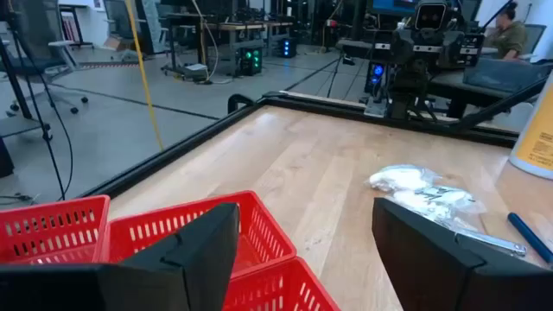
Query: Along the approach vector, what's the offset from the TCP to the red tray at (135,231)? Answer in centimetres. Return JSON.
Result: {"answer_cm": 14.3}
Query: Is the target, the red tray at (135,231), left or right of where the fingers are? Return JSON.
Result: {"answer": "left"}
